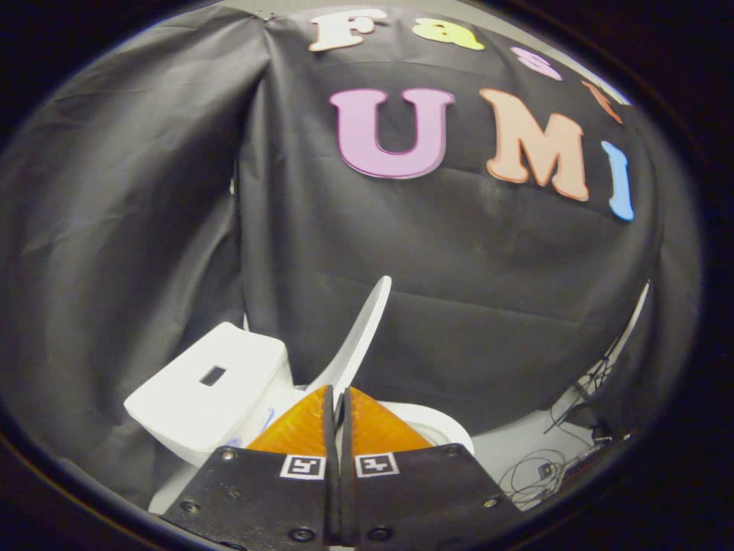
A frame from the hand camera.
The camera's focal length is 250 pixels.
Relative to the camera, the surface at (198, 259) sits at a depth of 0.523 metres.
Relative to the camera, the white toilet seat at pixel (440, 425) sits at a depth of 0.489 metres.
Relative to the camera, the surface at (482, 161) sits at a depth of 0.513 metres.
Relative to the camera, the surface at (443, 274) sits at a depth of 0.614 metres.
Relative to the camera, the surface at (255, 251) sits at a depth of 0.632 metres.
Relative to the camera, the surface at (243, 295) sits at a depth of 0.678 metres.
